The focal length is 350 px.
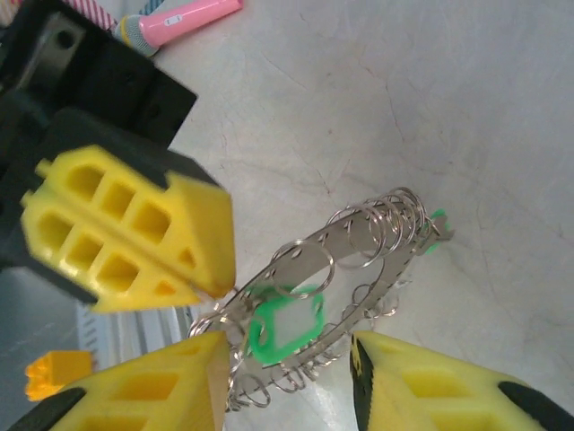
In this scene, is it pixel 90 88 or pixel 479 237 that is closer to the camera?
pixel 90 88

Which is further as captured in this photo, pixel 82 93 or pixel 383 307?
pixel 383 307

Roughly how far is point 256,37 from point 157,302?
1.157 ft

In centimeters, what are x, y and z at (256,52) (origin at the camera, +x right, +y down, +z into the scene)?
(-2.9, -17.4, 37.3)

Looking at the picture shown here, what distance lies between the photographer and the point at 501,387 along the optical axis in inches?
2.42

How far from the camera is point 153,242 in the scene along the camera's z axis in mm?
105

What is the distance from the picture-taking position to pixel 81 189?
0.106 m

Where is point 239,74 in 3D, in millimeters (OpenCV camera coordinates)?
(-46, -152, 376)

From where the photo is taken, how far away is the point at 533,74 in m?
0.232

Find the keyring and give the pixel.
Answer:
(359,235)

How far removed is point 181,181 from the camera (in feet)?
0.334

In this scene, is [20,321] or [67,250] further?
[20,321]

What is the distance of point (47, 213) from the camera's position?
0.106 m

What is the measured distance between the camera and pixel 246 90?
36.3 centimetres

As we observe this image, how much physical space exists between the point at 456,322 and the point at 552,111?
145mm

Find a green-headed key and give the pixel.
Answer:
(286, 324)

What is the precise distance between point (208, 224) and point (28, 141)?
63mm

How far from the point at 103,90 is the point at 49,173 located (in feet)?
0.148

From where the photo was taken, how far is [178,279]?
0.345 feet
